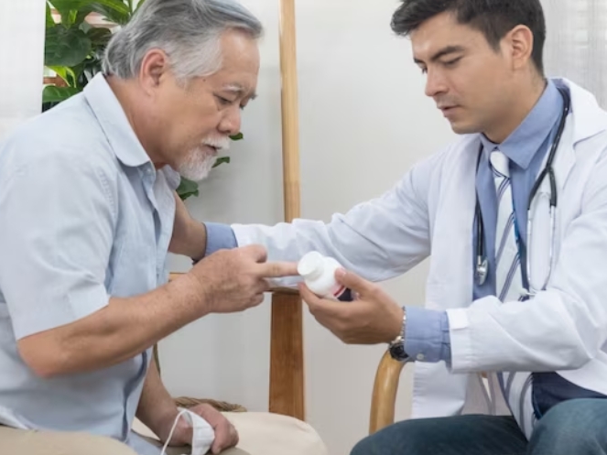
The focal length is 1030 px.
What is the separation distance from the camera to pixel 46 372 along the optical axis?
1.41 meters

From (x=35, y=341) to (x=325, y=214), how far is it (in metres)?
1.52

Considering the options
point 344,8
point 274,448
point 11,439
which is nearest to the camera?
point 11,439

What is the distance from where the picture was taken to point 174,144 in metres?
1.64

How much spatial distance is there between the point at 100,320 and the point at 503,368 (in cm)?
64

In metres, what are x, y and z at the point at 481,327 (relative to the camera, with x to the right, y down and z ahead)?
(0.28, 0.15, 1.61)

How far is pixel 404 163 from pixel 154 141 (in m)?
1.25

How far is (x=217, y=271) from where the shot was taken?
1538 mm

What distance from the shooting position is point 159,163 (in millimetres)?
1700

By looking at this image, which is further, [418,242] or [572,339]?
[418,242]

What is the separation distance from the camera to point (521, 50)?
72.1 inches

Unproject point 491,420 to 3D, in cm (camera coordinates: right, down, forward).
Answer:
(33, 34, 183)

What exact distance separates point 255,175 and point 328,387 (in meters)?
0.62

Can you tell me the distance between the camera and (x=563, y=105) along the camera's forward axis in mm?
1857

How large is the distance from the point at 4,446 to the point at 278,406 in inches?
32.3

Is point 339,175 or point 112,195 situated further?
point 339,175

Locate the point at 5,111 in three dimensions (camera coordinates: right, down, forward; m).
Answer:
(-0.73, -0.29, 2.54)

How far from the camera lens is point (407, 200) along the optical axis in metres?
2.09

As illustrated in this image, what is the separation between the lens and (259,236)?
2.04 m

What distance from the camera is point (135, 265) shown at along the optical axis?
1.57 metres

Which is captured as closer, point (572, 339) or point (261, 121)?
point (572, 339)

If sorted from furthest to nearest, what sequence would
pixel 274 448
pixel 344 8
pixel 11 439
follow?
pixel 344 8
pixel 274 448
pixel 11 439

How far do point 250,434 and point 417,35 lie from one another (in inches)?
31.9
